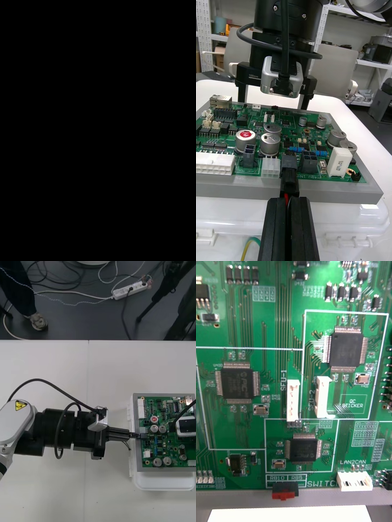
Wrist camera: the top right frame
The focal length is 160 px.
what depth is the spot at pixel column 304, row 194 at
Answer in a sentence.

It's 121 millimeters away.

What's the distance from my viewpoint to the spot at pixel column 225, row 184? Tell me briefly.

Roughly 114 millimeters.

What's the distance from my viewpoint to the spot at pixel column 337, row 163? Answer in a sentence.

The spot at pixel column 337, row 163 sits about 130 millimeters away.

